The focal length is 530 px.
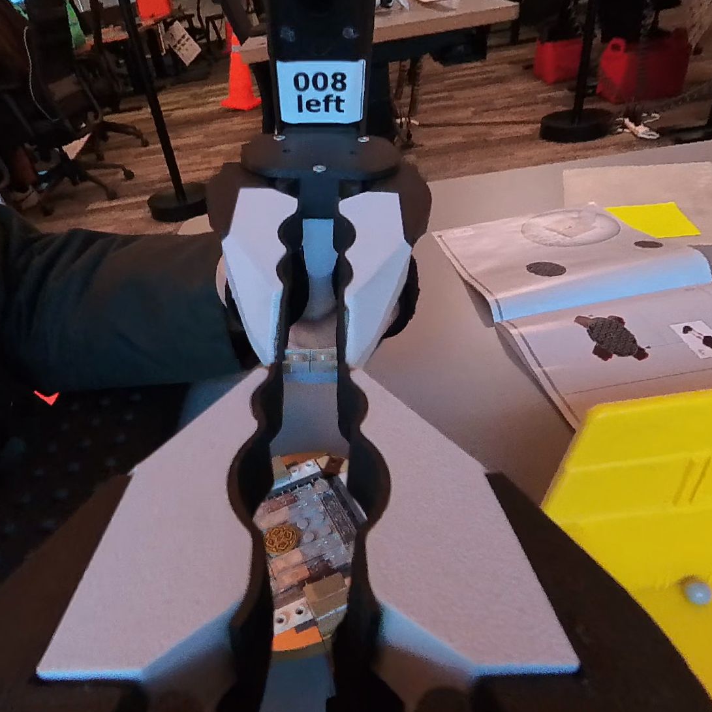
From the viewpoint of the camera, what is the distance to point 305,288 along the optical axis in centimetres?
25.2

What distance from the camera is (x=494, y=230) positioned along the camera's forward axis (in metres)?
0.574

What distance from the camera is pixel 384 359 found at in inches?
15.99

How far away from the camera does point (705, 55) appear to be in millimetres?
4361

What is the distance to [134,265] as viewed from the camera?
1.184ft

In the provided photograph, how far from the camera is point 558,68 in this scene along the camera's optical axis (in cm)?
428.1

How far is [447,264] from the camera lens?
1.721ft

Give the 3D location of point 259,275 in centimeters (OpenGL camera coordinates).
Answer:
(-3.3, 2.5, -17.5)

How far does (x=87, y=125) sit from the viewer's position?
3.485m

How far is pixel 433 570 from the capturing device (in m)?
0.074
